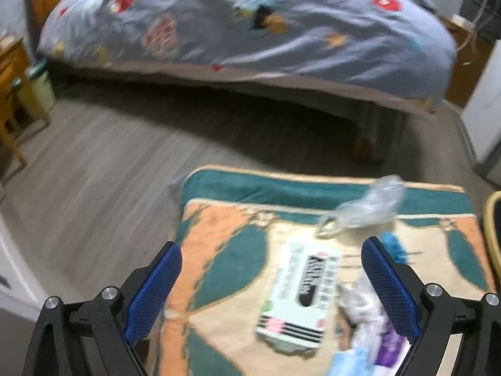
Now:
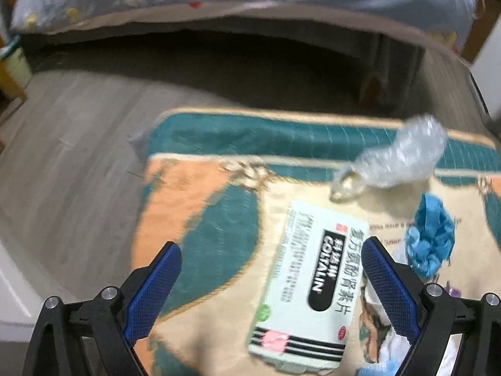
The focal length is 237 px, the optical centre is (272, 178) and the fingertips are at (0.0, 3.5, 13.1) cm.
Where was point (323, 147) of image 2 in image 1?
[313, 200]
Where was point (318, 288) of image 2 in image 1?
[305, 291]
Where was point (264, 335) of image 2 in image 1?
[267, 320]
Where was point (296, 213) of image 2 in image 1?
[292, 244]
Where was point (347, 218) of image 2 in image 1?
[327, 248]
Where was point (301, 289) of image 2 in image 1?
[293, 291]
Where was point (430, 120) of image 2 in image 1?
[393, 179]
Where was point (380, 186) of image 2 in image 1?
[352, 227]
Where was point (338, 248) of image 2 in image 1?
[319, 267]
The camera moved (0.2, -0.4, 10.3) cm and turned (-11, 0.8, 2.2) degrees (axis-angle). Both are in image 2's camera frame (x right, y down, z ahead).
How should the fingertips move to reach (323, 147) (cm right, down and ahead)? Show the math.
Match in image 1: (313, 200)
Lens distortion: too large to triangulate
Estimated depth ≈ 23.3 cm
Right of the camera = (x - centre x) · depth / focal length = (323 - 272) · 23.3 / 237 = 5.0 cm
Down from the camera = (y - centre y) · depth / focal length = (147 - 178) · 23.3 / 237 = -3.0 cm
Offset = (right, down, depth) - fingertips = (5.0, -3.0, 23.3) - (0.0, 3.5, 13.1) = (5.0, -6.5, 10.2) cm
Between the fingers? no
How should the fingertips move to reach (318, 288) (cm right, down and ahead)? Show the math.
Match in image 1: (305, 291)
Lens distortion: too large to triangulate
Estimated depth ≈ 16.1 cm
Right of the camera ≈ 3.4 cm
Down from the camera ≈ 8.2 cm
Offset = (right, down, depth) - fingertips = (3.4, 8.2, 16.1) - (0.0, 3.5, 13.1) = (3.4, 4.7, 3.0) cm
Between the fingers? no
